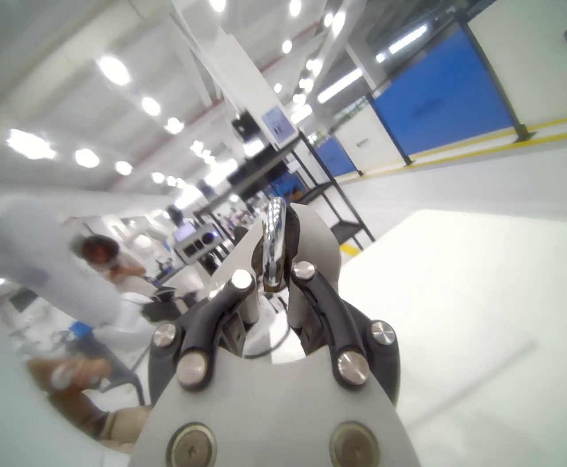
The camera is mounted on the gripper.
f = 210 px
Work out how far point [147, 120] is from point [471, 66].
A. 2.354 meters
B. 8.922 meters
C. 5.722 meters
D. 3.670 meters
C. 5.722 meters

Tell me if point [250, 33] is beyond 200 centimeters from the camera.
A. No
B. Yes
B. Yes

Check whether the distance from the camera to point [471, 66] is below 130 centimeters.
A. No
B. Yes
A. No

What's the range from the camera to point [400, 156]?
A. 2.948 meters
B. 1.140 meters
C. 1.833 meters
A. 2.948 meters

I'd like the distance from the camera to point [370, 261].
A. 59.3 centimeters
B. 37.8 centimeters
A. 59.3 centimeters

